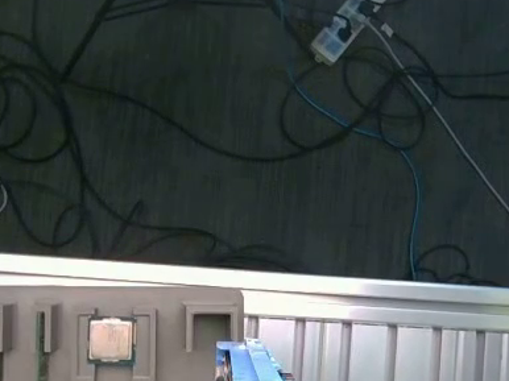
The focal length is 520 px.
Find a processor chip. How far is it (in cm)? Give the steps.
Location: (110, 336)
Opposite edges: (89, 340), (133, 340)
Apparent size = 133 - 89 = 44 px
Actual size ~ 3.4 cm
Depth = focal length * actual size / apparent size = 520 * 3.4 / 44 = 40.2 cm
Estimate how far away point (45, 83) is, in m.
1.246
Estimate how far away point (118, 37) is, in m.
1.257
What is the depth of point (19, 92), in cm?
124.2
